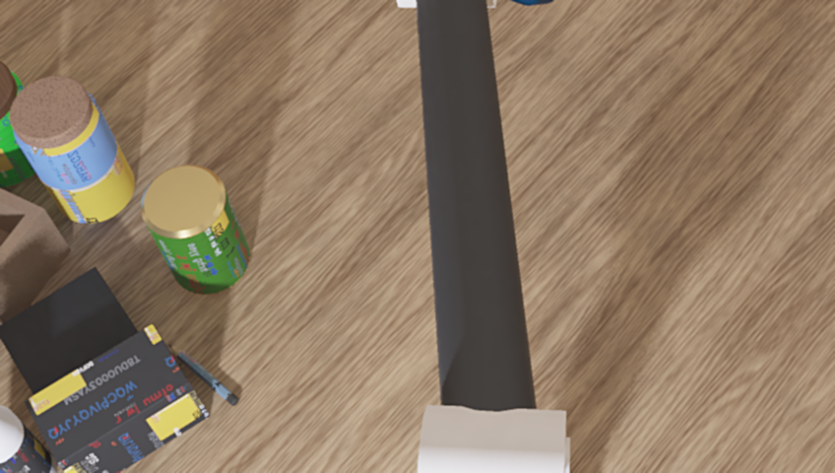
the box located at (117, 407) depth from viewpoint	106.6 cm
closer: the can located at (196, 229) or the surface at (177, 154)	the can located at (196, 229)
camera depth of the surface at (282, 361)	115.3 cm
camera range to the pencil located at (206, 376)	114.3 cm
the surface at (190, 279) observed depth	116.7 cm
